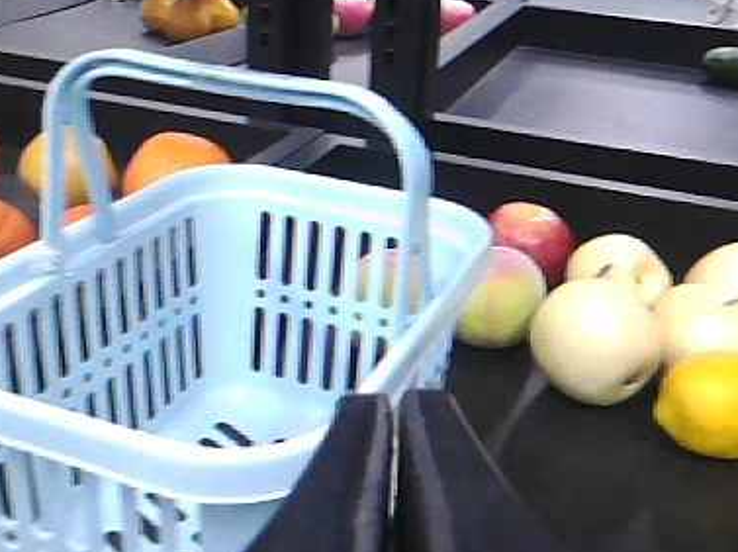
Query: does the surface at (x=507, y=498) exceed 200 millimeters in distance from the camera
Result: no
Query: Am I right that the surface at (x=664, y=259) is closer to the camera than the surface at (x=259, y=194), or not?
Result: no
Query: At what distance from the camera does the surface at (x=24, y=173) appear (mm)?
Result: 870 millimeters
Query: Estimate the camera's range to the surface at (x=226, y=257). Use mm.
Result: 603 millimeters
